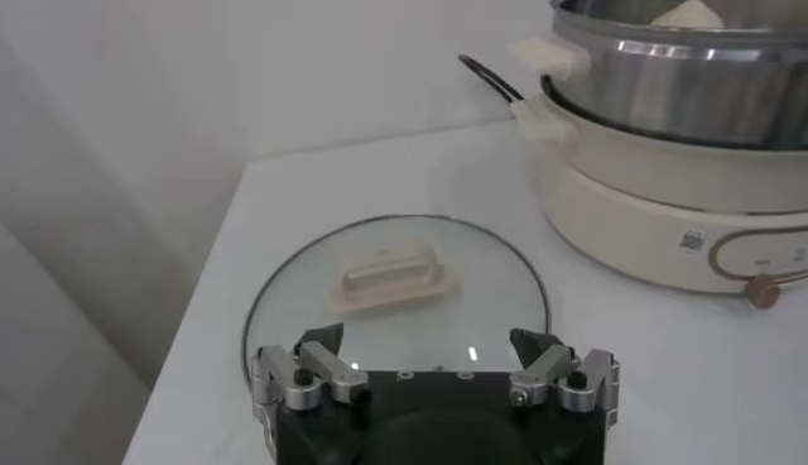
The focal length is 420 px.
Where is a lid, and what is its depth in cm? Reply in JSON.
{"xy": [431, 288], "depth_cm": 36.4}
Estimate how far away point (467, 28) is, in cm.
58.5
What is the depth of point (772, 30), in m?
0.243
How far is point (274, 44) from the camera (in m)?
0.566
